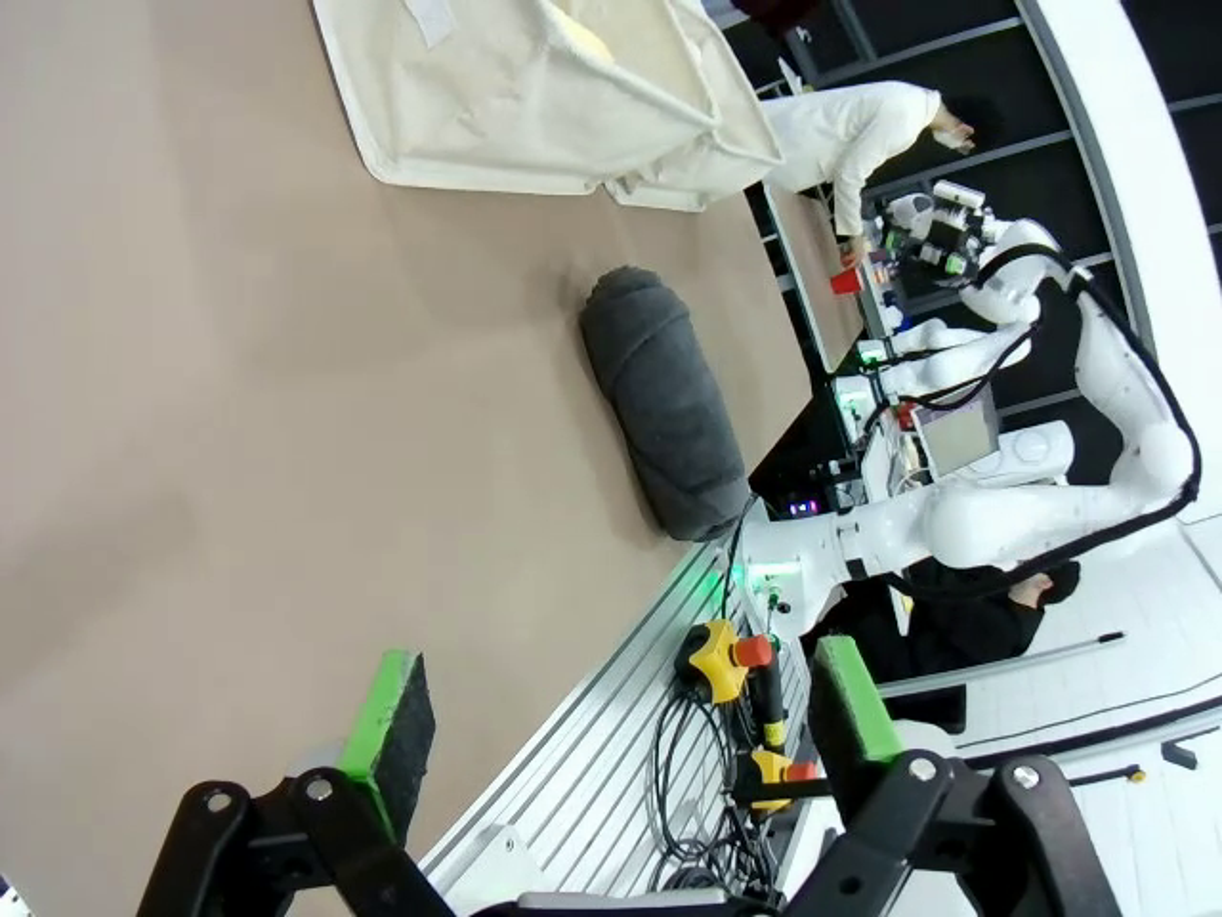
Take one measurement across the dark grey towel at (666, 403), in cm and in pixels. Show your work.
True span ≈ 7.5 cm
Edges: (620, 422), (714, 384)
Apparent span = sqrt((714 - 620)^2 + (422 - 384)^2) = 101 px
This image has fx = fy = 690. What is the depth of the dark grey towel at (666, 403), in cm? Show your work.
Distance = focal length * true span / apparent span = 690 * 7.5 / 101 = 51.2 cm
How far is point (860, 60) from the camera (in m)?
3.530
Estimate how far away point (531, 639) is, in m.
0.377
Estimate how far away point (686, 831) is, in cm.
72.8
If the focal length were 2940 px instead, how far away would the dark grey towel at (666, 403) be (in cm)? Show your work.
Distance = focal length * true span / apparent span = 2940 * 7.5 / 101 = 218.3 cm
